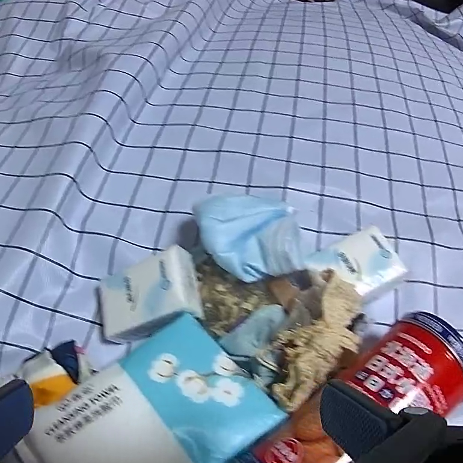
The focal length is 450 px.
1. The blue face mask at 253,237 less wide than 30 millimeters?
no
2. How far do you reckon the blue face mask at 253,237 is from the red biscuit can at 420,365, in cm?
about 14 centimeters
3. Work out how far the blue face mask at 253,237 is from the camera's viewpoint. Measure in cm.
about 31 centimeters
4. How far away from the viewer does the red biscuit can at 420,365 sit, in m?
about 0.23 meters
